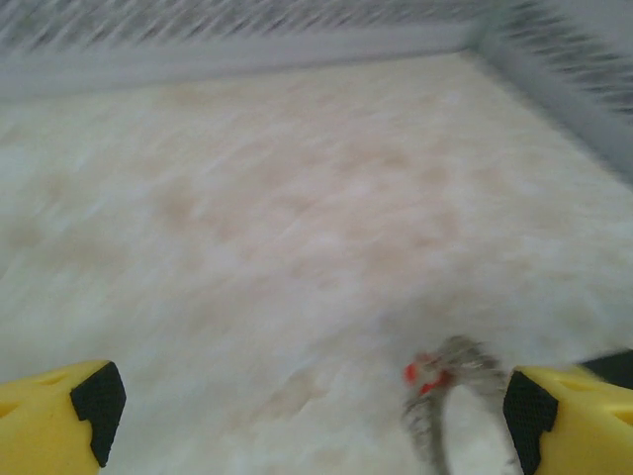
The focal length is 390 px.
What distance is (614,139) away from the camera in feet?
2.083

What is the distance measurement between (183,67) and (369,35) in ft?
1.055

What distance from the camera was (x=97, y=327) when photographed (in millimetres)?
307

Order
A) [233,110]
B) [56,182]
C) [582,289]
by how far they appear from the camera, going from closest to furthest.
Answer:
1. [56,182]
2. [582,289]
3. [233,110]

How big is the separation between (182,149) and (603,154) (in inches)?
26.48

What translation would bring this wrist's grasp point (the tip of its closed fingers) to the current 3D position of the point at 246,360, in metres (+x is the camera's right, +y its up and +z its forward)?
(-0.052, -0.062, 0.219)

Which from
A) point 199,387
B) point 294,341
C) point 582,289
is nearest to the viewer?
point 199,387

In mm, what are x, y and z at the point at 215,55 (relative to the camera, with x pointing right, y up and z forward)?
(-134, 262, 548)

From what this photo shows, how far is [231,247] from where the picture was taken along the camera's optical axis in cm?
37.5

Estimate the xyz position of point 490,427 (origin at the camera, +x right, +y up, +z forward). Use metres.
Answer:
(0.147, -0.152, 0.314)

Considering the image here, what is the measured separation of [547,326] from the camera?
0.386 meters

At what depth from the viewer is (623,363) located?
177 mm

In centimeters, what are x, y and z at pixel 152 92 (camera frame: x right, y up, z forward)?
(-20.2, 19.0, 49.7)

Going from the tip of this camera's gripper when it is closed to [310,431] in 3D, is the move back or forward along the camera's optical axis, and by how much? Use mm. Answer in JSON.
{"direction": "forward", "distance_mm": 195}

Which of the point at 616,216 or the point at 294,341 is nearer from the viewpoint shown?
the point at 294,341

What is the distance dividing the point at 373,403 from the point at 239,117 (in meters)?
0.372

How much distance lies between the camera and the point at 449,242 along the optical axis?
43.1 centimetres

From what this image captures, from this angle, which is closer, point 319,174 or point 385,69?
point 319,174

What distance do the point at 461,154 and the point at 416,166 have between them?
3.22 inches

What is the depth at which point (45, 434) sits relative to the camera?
2.74 inches

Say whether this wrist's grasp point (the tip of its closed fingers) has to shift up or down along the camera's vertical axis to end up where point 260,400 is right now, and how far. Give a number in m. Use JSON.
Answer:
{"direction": "down", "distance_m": 0.087}

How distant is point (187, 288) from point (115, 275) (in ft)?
0.206

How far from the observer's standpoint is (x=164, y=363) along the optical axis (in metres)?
0.299

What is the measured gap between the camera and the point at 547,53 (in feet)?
2.271

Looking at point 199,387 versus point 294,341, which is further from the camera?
point 294,341

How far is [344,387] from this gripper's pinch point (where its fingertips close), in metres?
0.236

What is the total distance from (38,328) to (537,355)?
43.2 centimetres
